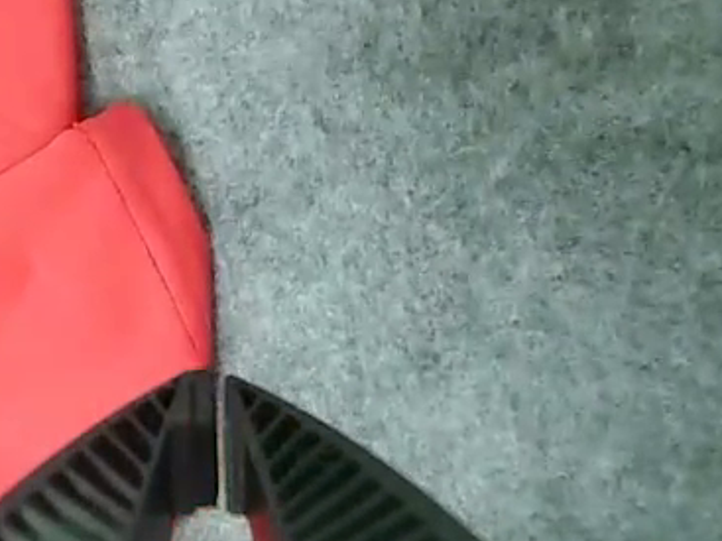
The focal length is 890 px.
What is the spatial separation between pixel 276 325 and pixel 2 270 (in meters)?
0.074

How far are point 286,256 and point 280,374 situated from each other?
0.033m

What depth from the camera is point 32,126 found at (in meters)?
0.219

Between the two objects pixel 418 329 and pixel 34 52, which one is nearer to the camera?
pixel 34 52

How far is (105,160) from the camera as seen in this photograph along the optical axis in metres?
0.221

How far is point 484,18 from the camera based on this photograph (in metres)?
0.235

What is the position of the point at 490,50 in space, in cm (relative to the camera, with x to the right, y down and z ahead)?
(3.4, -5.8, 23.6)

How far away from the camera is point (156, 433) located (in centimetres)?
11.9

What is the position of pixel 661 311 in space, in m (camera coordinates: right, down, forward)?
(0.078, 0.011, 0.243)

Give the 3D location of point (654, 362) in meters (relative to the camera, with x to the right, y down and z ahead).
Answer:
(0.076, 0.024, 0.244)

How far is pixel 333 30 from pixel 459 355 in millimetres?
93

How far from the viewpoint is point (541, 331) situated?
9.58 inches

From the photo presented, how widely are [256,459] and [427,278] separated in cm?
13.4

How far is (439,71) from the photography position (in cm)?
23.7

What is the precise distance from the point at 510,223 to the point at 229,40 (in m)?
0.090

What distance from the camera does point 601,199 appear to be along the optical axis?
24.0cm

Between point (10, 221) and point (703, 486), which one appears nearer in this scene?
point (10, 221)

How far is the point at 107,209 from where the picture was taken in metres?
0.222

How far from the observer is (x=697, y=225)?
9.47 inches

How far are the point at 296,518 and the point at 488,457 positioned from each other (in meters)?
0.152

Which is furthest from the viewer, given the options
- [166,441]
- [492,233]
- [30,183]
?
[492,233]

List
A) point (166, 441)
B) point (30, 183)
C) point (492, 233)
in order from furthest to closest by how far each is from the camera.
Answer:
point (492, 233) → point (30, 183) → point (166, 441)
